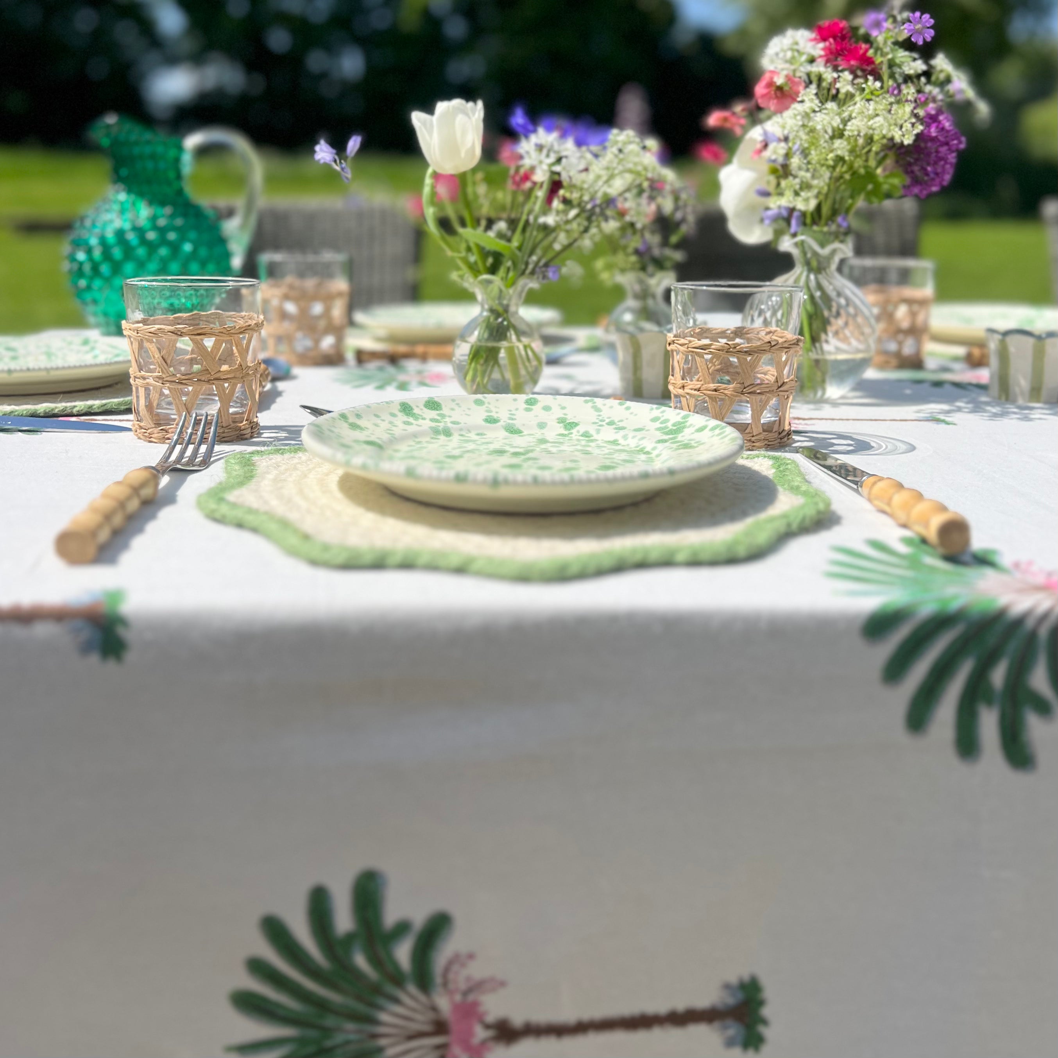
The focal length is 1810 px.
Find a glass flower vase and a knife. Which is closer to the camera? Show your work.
Glass flower vase: at (828, 315), depth: about 153.8 cm
Knife: at (901, 505), depth: about 108.7 cm
Depths: 108.7 < 153.8
Closer: knife
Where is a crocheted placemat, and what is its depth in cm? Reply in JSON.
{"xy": [511, 541], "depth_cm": 104.8}
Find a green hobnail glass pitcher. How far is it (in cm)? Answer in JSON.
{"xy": [154, 216], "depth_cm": 175.4}
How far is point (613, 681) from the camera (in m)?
0.980
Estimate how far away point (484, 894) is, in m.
0.998
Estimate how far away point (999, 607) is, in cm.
99.2
